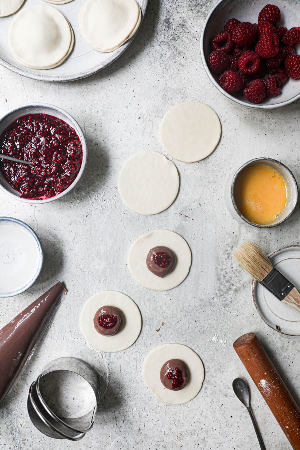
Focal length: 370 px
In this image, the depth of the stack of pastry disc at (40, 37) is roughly 397 mm.
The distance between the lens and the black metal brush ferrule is 406 mm.
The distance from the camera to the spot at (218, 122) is 430 mm.
